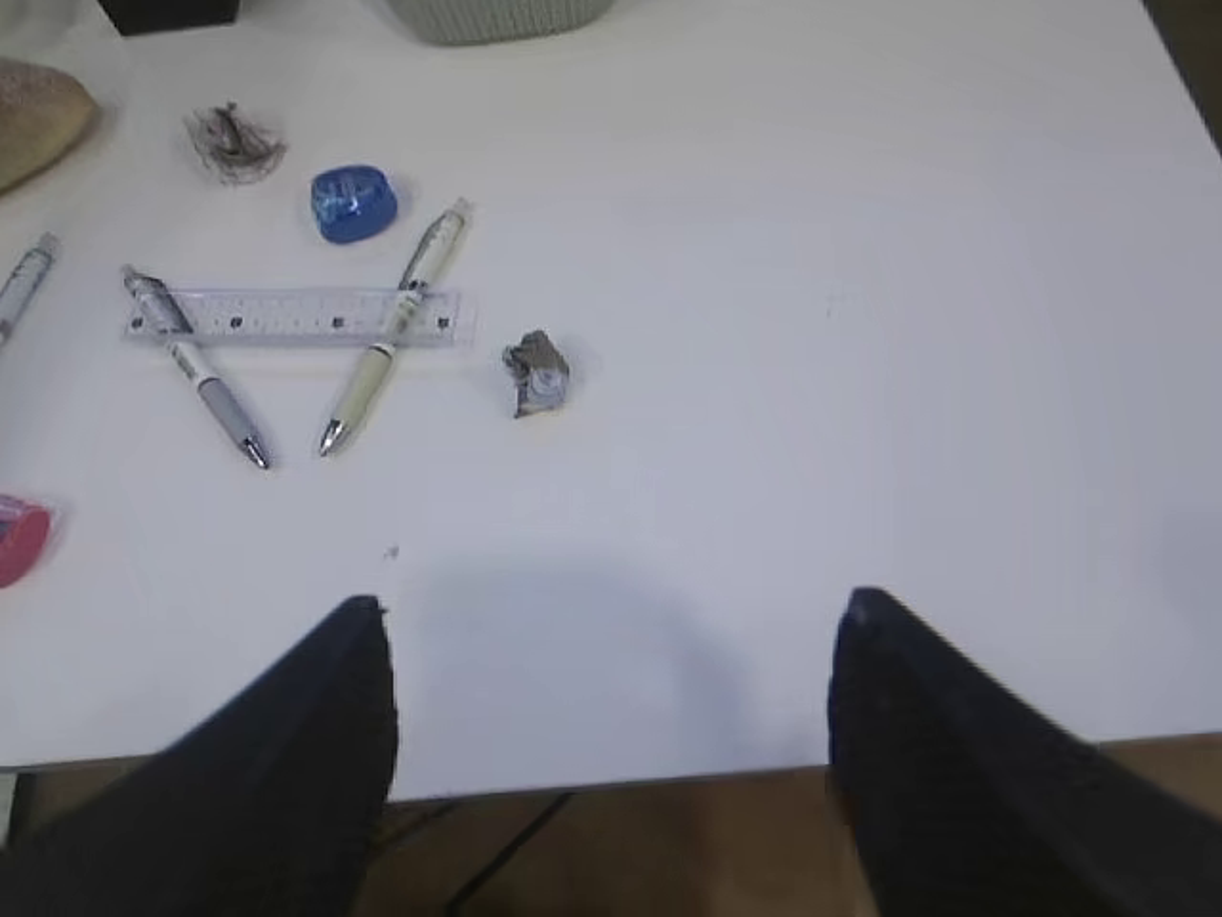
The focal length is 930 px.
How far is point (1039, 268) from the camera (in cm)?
41.9
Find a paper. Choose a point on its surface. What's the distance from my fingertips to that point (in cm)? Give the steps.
Where the fingertips would meet: pixel (605, 618), depth: about 12.1 cm
Paper: pixel (537, 373), depth: about 39.0 cm
Ahead = object depth - fingertip depth = 39.0 - 12.1 = 26.9 cm
Right of the fingertips: about -3.1 cm
Down from the fingertips: about -4.6 cm
Straight-line distance = sqrt(ahead^2 + right^2 + down^2) = sqrt(26.9^2 + (-3.1)^2 + (-4.6)^2) = 27.5 cm
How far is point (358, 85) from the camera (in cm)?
52.5
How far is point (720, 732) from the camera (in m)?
0.35
